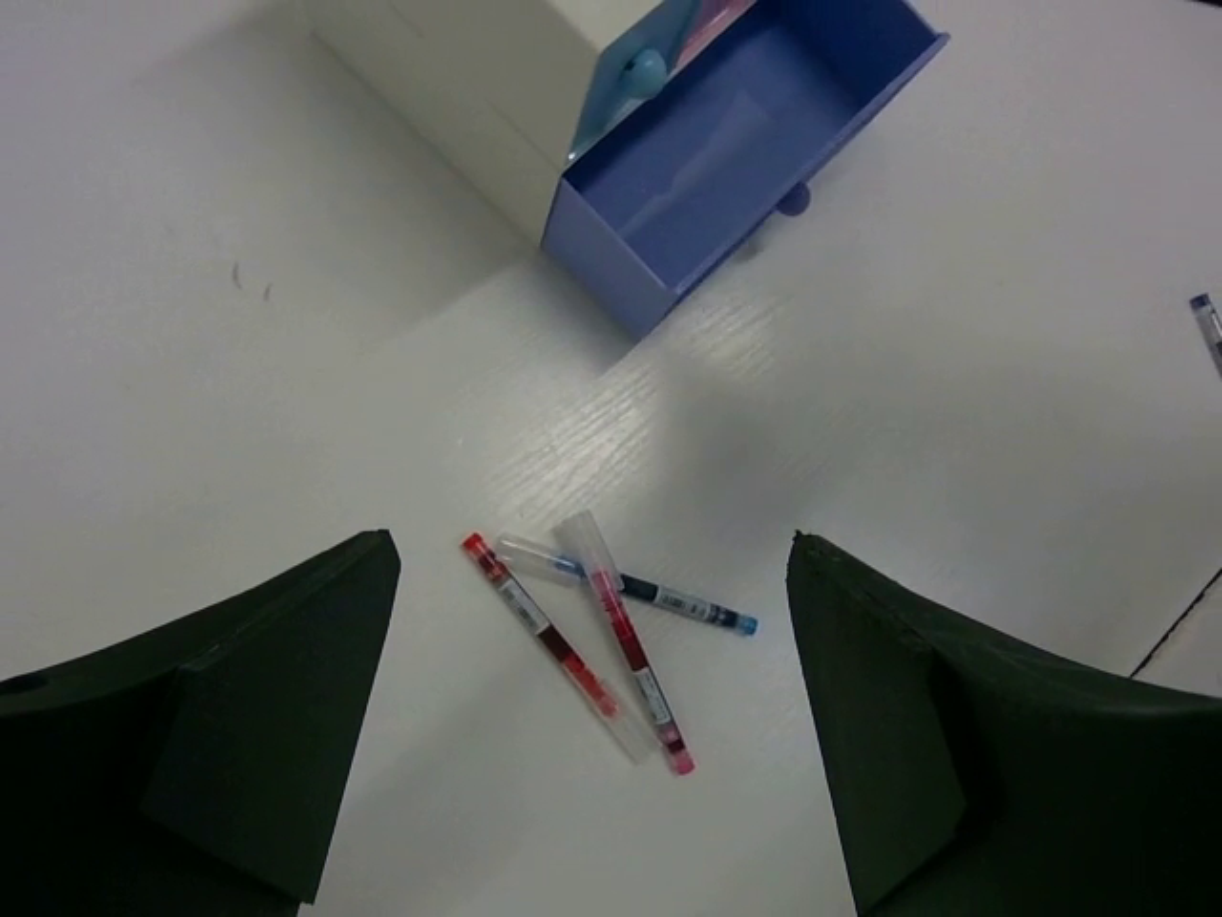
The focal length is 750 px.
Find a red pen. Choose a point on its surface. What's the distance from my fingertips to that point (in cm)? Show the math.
Where the fingertips would meet: at (584, 552), depth ~ 14.9 cm
Red pen: at (608, 707), depth ~ 37.2 cm
Ahead = object depth - fingertip depth = 37.2 - 14.9 = 22.3 cm
Right of the fingertips ~ 0.2 cm
Down from the fingertips ~ 10.5 cm
Distance = sqrt(ahead**2 + right**2 + down**2) = sqrt(22.3**2 + 0.2**2 + 10.5**2) = 24.6 cm
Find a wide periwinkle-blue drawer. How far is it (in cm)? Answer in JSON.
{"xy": [680, 182], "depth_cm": 42.9}
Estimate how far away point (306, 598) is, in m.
0.110
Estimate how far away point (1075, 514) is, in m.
0.455
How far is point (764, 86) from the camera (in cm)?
45.1
